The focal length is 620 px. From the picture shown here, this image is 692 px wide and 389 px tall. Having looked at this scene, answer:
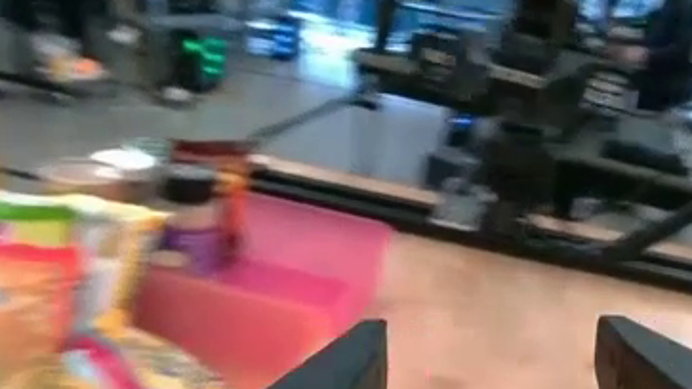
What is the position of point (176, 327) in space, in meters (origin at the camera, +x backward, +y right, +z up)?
(-0.454, -0.118, -0.095)

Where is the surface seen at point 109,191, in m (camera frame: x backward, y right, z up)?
(-0.489, -0.174, 0.001)

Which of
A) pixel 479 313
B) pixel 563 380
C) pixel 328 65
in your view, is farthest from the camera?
pixel 328 65

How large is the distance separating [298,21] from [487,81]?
4.703 meters

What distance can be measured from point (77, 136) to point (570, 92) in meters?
3.635

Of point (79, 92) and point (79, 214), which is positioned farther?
point (79, 92)

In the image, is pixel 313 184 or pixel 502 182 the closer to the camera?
pixel 502 182

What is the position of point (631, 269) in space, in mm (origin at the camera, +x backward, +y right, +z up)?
(-696, 342, -89)

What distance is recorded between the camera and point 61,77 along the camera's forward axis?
4.319 m

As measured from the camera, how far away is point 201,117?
4.355 m

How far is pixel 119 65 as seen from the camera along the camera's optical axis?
4.629 metres

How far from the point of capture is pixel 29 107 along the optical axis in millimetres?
4075

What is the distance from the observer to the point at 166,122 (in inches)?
164.23

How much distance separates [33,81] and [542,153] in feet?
14.169

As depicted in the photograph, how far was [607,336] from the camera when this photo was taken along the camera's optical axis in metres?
0.095

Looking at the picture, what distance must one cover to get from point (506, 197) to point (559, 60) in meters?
0.274

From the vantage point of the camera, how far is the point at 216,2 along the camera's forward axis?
4926 mm

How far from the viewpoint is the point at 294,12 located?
501.3 centimetres

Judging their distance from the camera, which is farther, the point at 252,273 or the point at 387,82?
the point at 387,82

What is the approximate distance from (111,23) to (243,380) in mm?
4548

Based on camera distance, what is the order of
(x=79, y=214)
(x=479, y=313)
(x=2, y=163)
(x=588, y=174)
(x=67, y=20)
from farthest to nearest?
(x=67, y=20) → (x=2, y=163) → (x=588, y=174) → (x=479, y=313) → (x=79, y=214)

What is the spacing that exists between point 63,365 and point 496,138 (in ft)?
1.701

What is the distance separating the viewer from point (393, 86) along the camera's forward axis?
1176 mm
